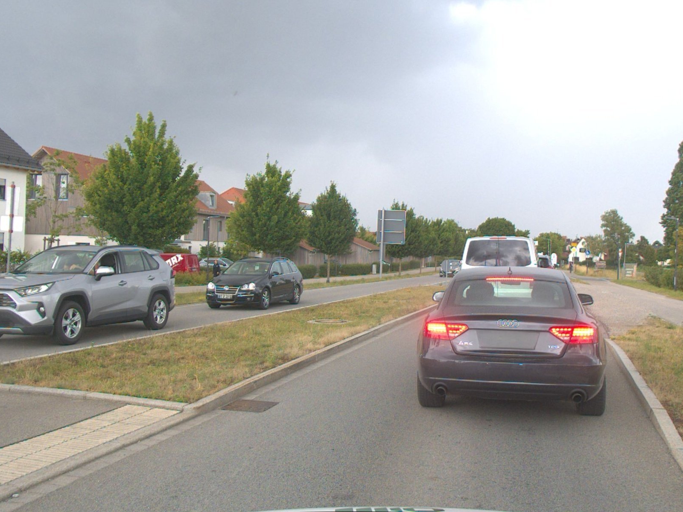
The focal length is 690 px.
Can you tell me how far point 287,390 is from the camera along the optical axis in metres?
8.02

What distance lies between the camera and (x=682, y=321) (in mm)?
18021

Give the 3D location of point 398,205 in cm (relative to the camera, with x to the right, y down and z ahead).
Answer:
(602, -510, 7325)

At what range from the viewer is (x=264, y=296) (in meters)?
19.8

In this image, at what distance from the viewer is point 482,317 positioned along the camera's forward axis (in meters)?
6.17

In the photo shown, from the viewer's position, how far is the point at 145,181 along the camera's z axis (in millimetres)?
26505

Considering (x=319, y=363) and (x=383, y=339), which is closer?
(x=319, y=363)

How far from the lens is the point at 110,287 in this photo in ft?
41.3

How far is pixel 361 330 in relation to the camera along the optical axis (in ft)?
43.5

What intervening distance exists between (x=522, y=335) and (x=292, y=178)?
34152 millimetres

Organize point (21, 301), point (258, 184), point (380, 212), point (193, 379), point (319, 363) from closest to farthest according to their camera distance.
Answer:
point (193, 379)
point (319, 363)
point (21, 301)
point (258, 184)
point (380, 212)

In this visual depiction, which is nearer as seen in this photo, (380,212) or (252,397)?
(252,397)

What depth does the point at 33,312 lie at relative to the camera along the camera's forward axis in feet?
36.3

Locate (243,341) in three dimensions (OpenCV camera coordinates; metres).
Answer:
(-1.64, 1.37, 11.63)

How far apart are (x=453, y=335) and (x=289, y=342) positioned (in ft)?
17.6

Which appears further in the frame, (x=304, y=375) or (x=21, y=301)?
(x=21, y=301)

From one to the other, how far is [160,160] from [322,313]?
13.0 m

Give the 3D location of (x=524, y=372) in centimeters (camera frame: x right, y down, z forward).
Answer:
(158, 96, 595)

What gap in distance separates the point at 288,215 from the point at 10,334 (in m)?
27.2

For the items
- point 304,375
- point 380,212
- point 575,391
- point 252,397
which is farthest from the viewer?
point 380,212

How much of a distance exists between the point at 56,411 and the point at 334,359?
4602 millimetres

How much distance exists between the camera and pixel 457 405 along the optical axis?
21.5 feet

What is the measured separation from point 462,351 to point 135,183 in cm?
2230
